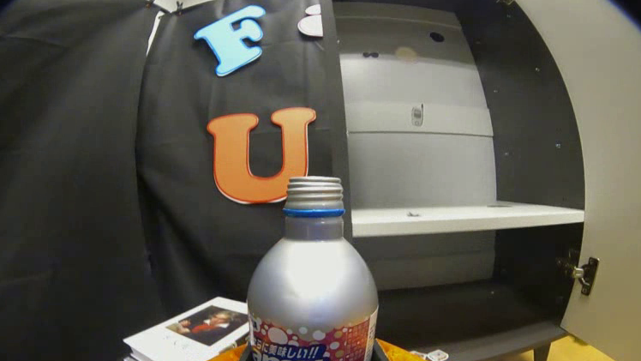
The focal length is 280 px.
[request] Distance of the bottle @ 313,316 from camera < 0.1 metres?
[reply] yes
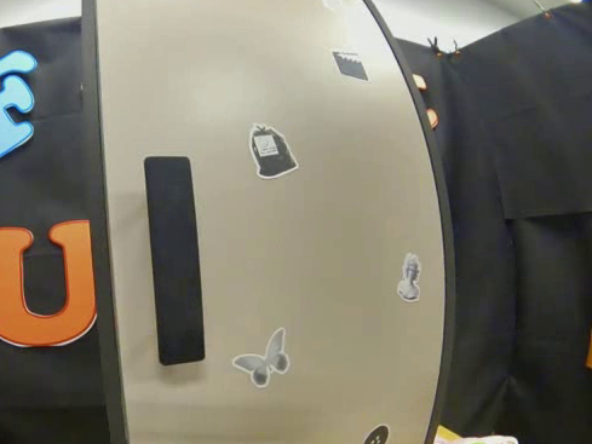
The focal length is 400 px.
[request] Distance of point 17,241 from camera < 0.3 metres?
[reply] no
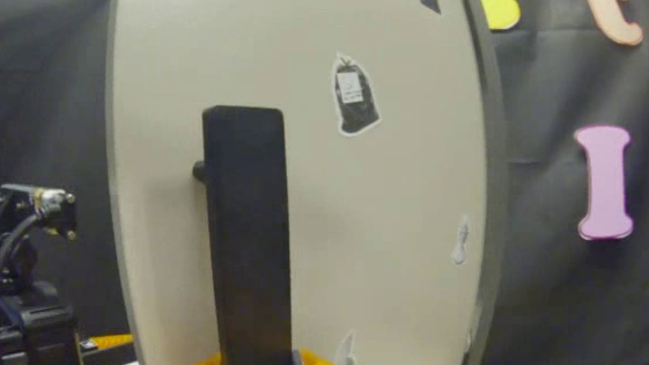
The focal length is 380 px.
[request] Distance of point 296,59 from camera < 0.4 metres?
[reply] yes
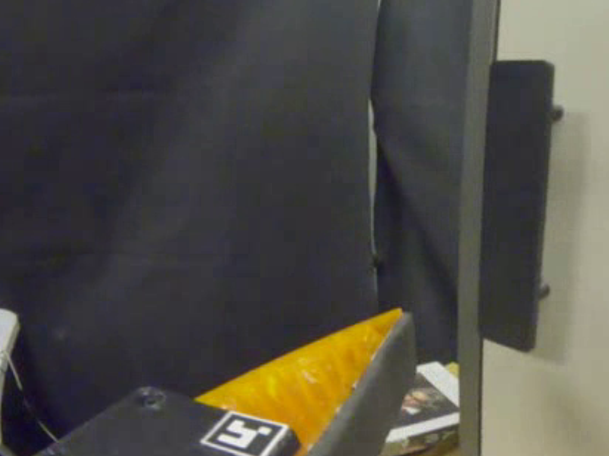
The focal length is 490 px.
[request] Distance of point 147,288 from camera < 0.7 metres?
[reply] no
